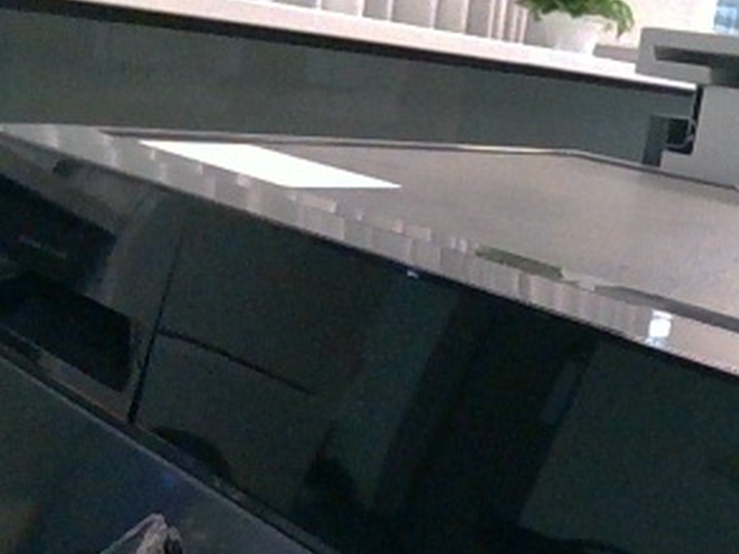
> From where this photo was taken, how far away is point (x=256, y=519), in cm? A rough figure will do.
37 centimetres
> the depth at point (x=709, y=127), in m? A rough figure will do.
0.81 metres
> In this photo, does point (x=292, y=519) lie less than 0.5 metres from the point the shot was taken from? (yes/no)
yes
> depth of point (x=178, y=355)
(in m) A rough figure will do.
0.40 metres
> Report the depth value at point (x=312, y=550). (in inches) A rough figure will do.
14 inches
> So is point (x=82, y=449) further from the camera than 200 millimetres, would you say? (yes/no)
yes
